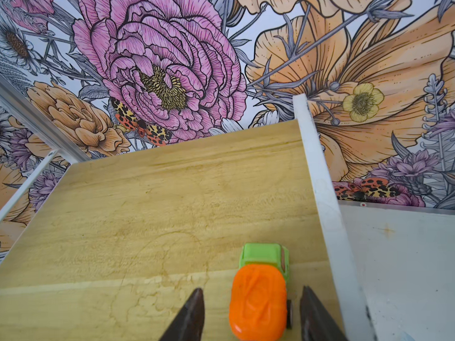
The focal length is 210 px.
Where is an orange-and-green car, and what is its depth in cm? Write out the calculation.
Location: (259, 305)
Opposite edges: (231, 292), (287, 294)
Apparent span = sqrt((287 - 231)^2 + (294 - 292)^2) = 56 px
Physical span ≈ 2.5 cm
Depth = focal length * physical span / apparent span = 210 * 2.5 / 56 = 9.4 cm
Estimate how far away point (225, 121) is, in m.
0.45
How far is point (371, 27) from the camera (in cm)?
26.9
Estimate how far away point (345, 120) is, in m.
0.38
